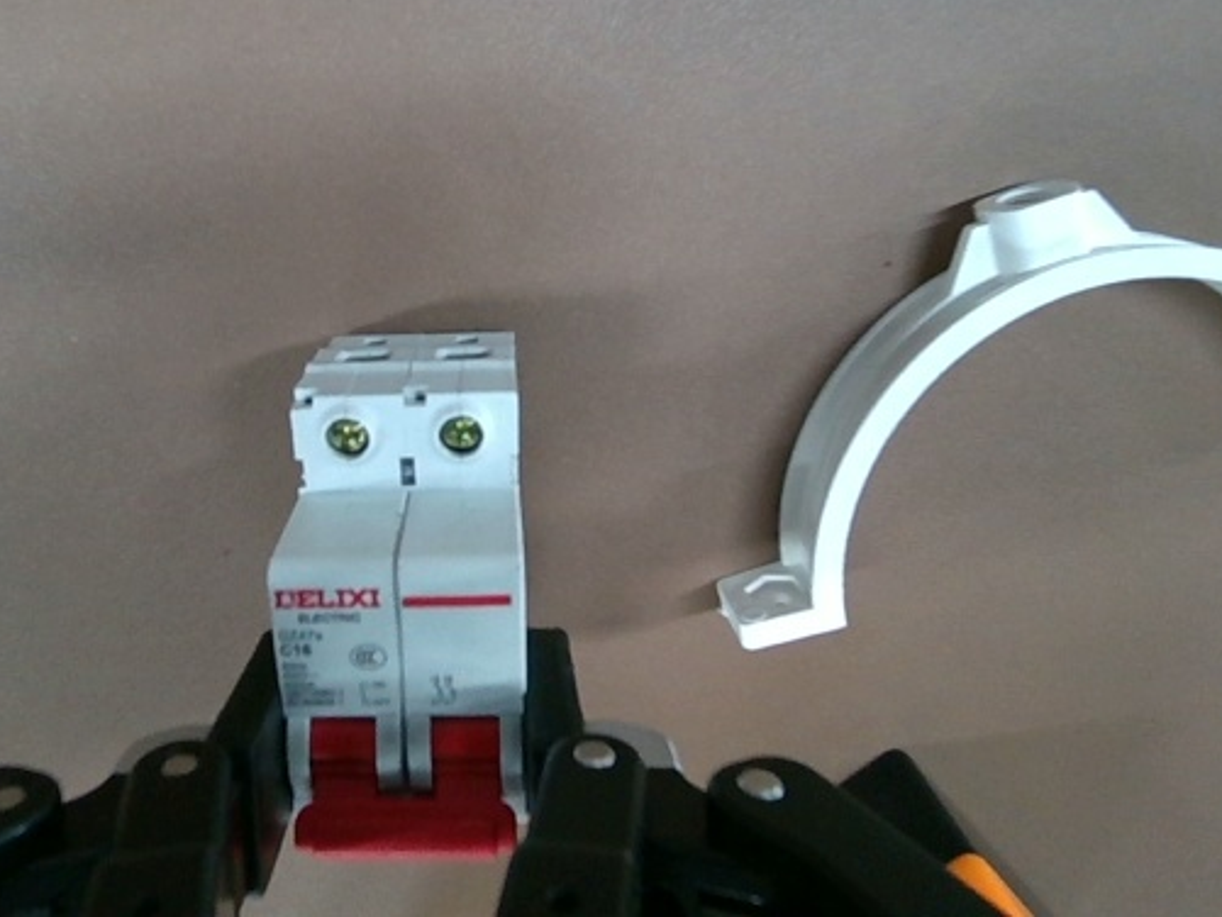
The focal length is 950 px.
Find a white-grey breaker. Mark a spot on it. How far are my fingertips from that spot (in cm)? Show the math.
Where the fingertips would meet: pixel (411, 679), depth ~ 16.4 cm
White-grey breaker: pixel (410, 567), depth ~ 13.3 cm
Forward = object depth - fingertip depth = 13.3 - 16.4 = -3.1 cm
Right of the fingertips ~ 0.2 cm
Down from the fingertips ~ -2.7 cm
Distance = sqrt(forward**2 + right**2 + down**2) = sqrt((-3.1)**2 + 0.2**2 + (-2.7)**2) = 4.1 cm
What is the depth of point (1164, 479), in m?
0.204
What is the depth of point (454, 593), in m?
0.132
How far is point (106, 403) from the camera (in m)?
0.192
